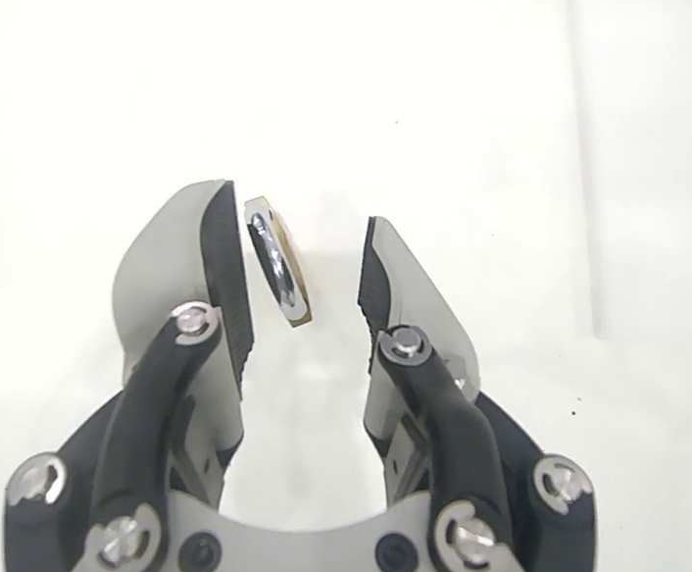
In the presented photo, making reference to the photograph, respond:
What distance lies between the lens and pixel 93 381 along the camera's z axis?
179 millimetres

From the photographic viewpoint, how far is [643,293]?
195 mm

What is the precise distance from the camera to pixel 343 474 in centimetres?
18.9

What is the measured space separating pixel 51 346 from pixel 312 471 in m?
0.11

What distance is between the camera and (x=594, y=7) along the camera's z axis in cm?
18.9

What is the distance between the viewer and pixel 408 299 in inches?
3.97

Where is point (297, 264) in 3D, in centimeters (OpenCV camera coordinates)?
(-1.9, -0.9, 18.3)

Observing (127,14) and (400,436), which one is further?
(127,14)

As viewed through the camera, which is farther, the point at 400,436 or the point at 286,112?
the point at 286,112

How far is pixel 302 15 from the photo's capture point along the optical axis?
181 mm

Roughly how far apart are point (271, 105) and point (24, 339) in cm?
13.6

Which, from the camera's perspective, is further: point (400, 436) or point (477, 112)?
point (477, 112)

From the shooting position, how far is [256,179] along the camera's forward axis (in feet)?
0.59

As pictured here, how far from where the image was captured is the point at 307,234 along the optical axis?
0.18m

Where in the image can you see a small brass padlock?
(278,265)

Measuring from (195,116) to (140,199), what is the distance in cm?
4.0

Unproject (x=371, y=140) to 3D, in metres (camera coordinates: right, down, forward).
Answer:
(0.011, -0.058, 0.185)

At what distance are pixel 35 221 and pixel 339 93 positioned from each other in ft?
0.44
